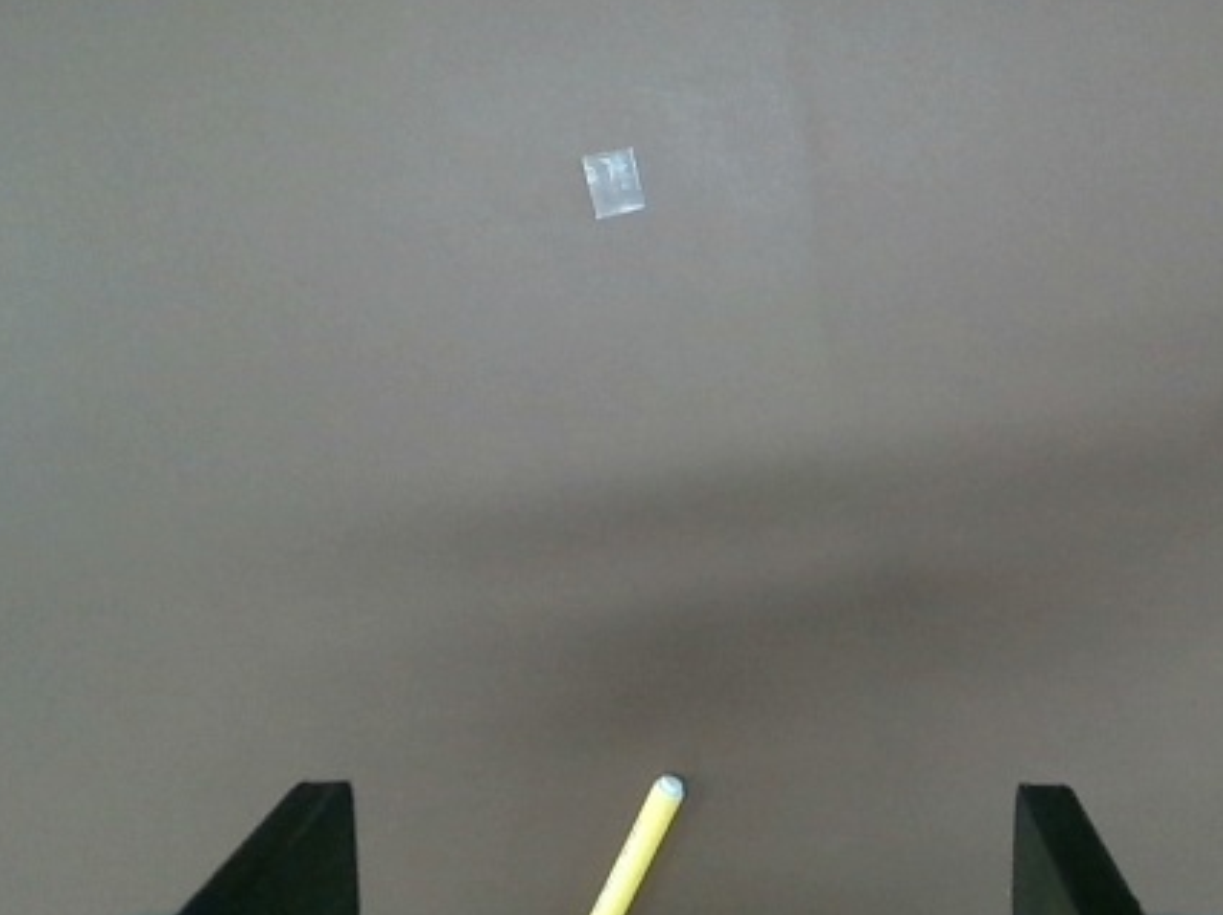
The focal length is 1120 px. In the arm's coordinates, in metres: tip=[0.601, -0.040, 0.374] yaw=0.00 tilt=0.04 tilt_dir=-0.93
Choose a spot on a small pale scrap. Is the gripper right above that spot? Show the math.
Small pale scrap: at (611, 188)
Spot straight below the gripper: (716, 419)
Offset right in the image ≈ -0.048 m
Offset up in the image ≈ 0.111 m
Image right, in the arm's axes = (cos(yaw), sin(yaw)) = (cos(0.00), sin(0.00)) = (1.000, 0.000)
Image up, in the arm's axes = (-sin(yaw), cos(yaw)) = (0.000, 1.000)
Move = offset right × image right + offset up × image up = -0.048 × (1.000, 0.000) + 0.111 × (0.000, 1.000) = (-0.048, 0.111) m
New position = tip + move = (0.601, -0.040) + (-0.048, 0.111) = (0.553, 0.071) m
Length of the move = √((-0.048)² + 0.111²) = 0.121 m
Lined up (within 0.02 m)? 0.121 ≥ 0.02, so no
